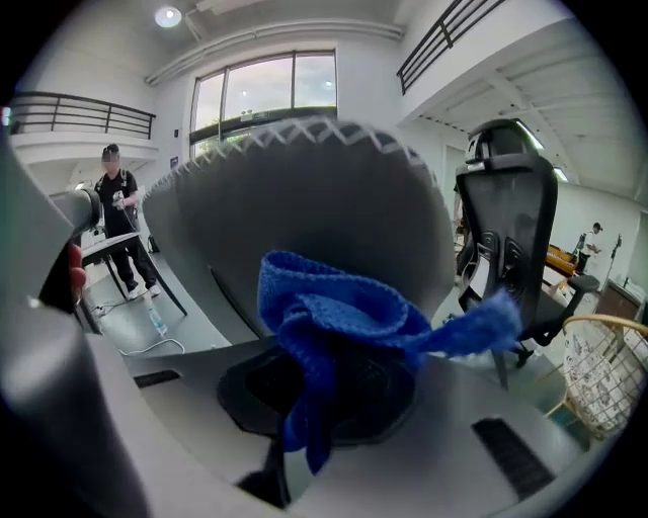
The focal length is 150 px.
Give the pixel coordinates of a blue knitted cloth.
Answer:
(334, 315)

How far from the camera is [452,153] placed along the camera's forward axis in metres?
2.28

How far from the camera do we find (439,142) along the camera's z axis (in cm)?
221.2

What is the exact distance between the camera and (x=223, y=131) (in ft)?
7.71

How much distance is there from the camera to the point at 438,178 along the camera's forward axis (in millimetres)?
2551

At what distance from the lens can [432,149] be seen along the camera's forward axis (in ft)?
7.53

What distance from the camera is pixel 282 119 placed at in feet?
7.68

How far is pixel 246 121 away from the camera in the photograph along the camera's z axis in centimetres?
230.9
